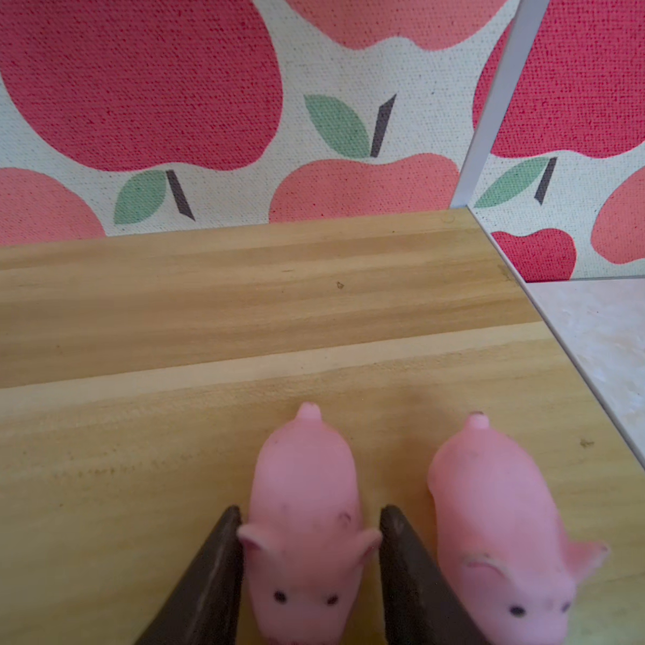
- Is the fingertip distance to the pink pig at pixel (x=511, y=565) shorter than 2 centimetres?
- nope
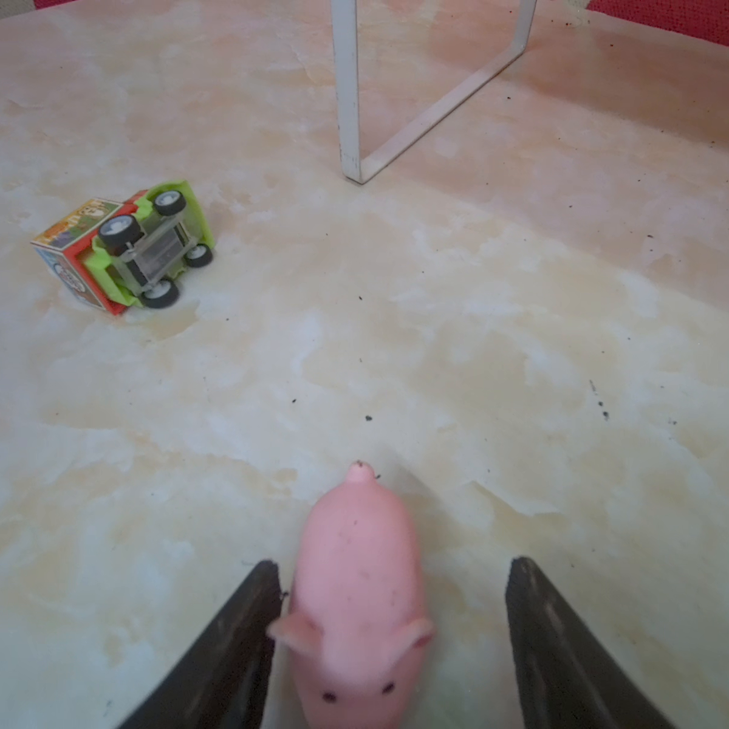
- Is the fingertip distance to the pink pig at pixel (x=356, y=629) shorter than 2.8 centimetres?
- yep
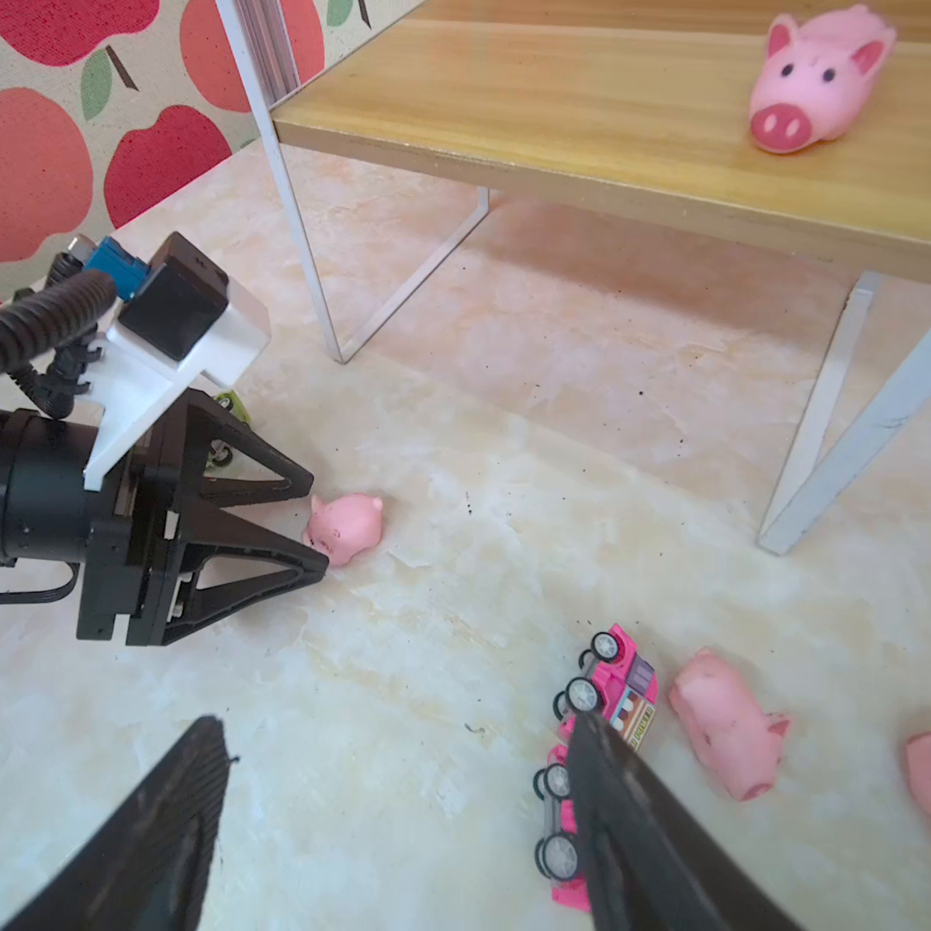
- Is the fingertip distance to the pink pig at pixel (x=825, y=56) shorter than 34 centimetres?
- yep
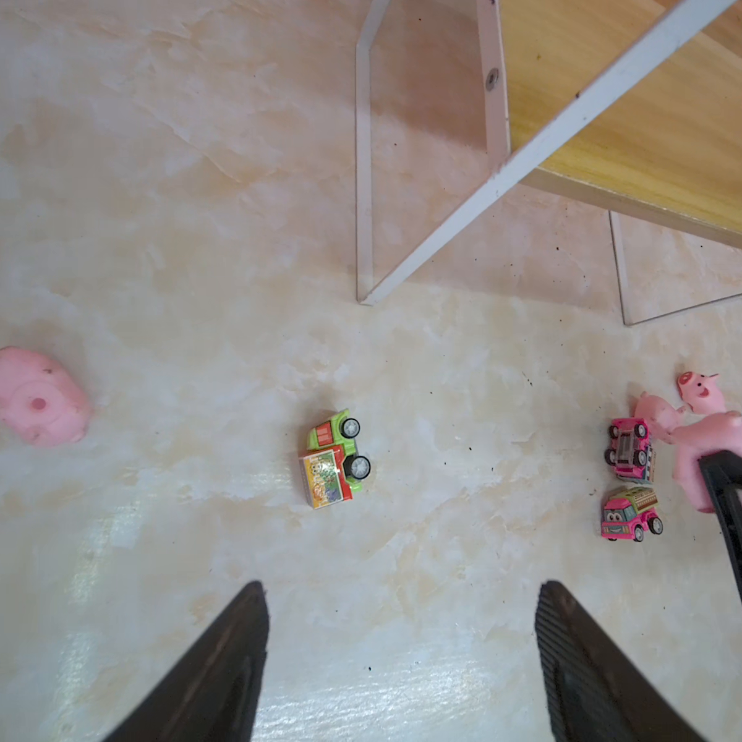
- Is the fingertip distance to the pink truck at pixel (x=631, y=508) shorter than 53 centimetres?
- yep
